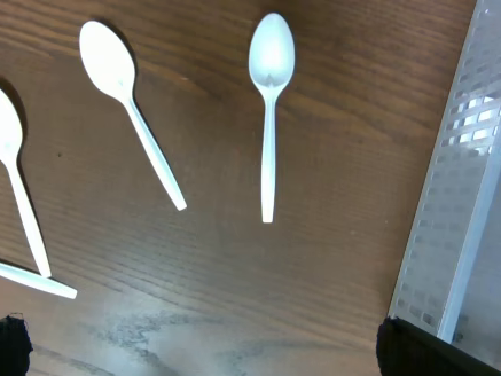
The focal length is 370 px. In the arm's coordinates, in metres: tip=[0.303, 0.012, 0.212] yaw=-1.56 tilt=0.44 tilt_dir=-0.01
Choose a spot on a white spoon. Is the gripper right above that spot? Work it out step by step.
White spoon: pixel (271, 46)
Going straight down, the gripper lands at: (195, 242)
Error right in the image ≈ 0.060 m
Error up in the image ≈ 0.161 m
Image right, in the arm's axes = (cos(yaw), sin(yaw)) = (cos(-1.56), sin(-1.56)) = (0.011, -1.000)
Image up, in the arm's axes = (-sin(yaw), cos(yaw)) = (1.000, 0.011)
Move = error right × image right + error up × image up = 0.060 × (0.011, -1.000) + 0.161 × (1.000, 0.011) = (0.162, -0.058) m
Target = tip + move = (0.303, 0.012) + (0.162, -0.058) = (0.465, -0.046) m
Length of the move = √(0.162² + (-0.058)²) = 0.172 m
Lined up (within 0.02 m)? 0.172 ≥ 0.02, so no
